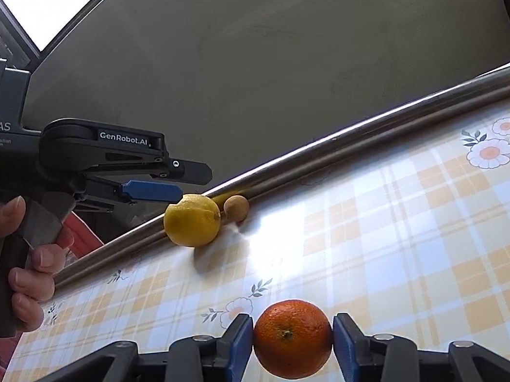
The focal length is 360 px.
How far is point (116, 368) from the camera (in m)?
0.07
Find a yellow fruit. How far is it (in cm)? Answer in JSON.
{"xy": [191, 222], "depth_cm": 35.0}
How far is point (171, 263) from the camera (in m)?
0.39
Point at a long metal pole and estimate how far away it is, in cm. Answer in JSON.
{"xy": [364, 136], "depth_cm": 33.5}
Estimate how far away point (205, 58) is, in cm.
122.5
